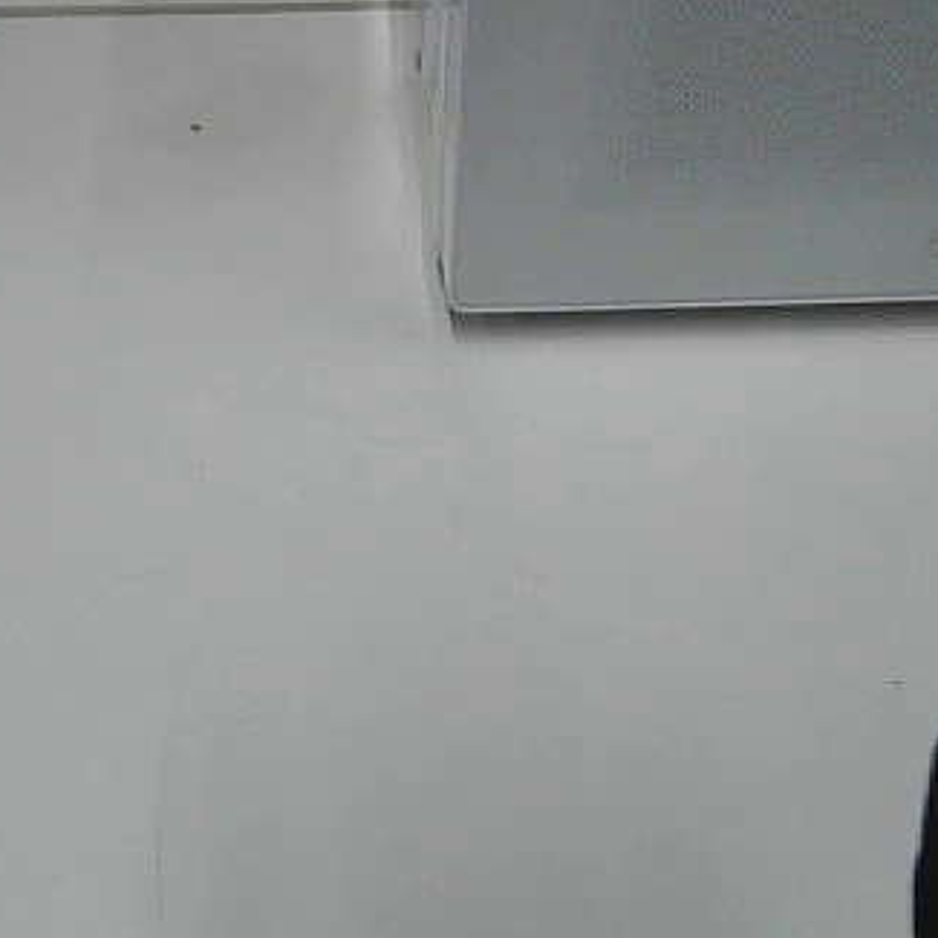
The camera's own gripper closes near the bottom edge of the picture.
- the microwave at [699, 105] fingertip range: 39.2 cm.
